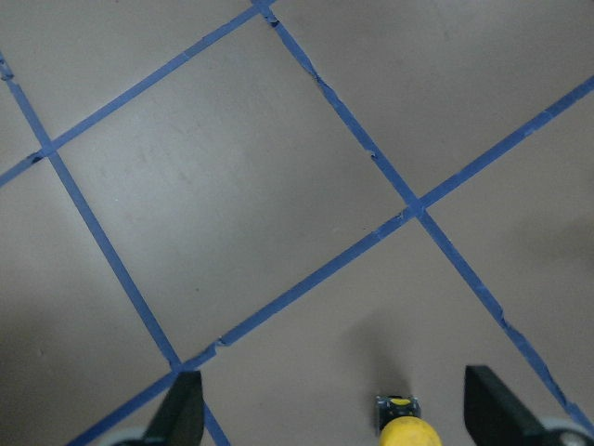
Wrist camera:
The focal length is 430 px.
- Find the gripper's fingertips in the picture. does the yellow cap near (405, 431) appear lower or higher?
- Lower.
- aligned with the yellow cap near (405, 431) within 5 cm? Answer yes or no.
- No.
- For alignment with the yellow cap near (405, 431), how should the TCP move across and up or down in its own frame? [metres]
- Right by 0.066 m, down by 0.112 m.
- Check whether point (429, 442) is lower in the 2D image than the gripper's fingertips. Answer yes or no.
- Yes.
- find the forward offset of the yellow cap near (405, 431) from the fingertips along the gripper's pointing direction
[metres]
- 0.146 m.
